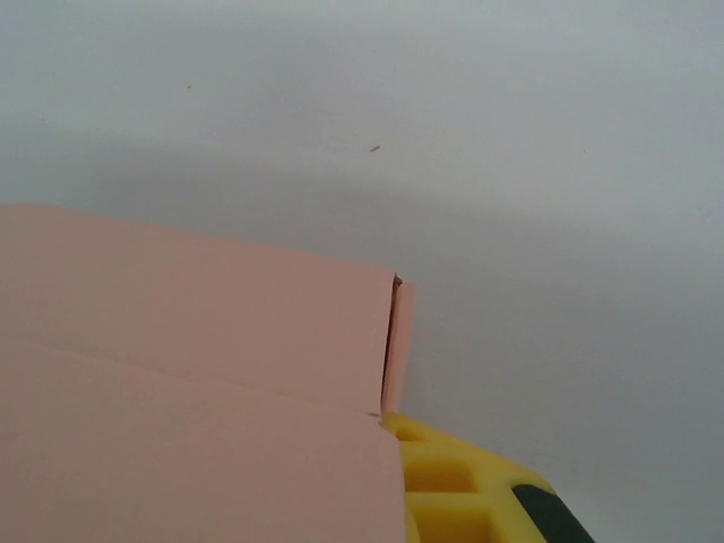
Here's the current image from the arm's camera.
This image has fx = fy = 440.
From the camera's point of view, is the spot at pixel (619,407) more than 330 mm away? no
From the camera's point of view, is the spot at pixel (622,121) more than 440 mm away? no
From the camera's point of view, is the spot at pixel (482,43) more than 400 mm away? no
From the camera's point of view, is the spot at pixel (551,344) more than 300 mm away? no
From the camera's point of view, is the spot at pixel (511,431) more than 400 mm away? no
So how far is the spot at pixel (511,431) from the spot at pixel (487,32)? 18.7 cm
